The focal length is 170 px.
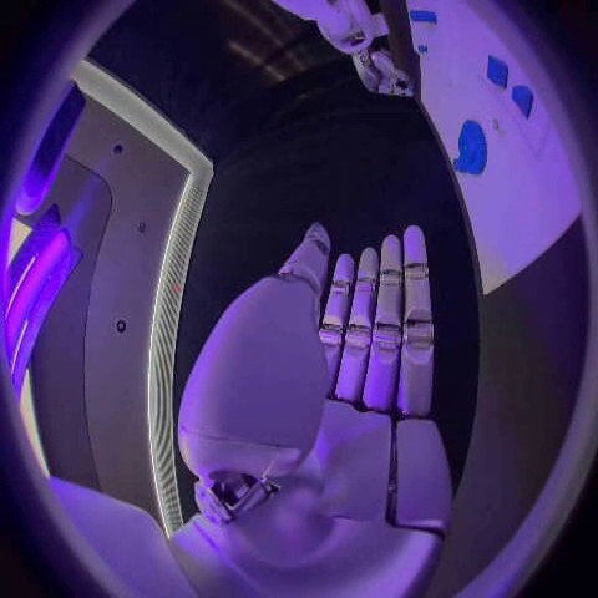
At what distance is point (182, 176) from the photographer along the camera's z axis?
3.909ft

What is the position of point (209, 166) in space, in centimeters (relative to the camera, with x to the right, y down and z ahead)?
(-93.1, -112.4, 140.3)

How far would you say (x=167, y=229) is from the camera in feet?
3.720

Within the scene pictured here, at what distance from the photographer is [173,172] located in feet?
3.670

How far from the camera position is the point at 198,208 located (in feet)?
4.352

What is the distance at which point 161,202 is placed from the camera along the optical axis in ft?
3.502

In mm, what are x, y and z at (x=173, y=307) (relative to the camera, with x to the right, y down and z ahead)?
(-1020, 43, 1148)

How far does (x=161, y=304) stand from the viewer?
1081mm

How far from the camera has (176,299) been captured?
1.166 meters

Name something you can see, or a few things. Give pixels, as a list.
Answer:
- board (528, 175)

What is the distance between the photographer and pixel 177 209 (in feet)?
3.905
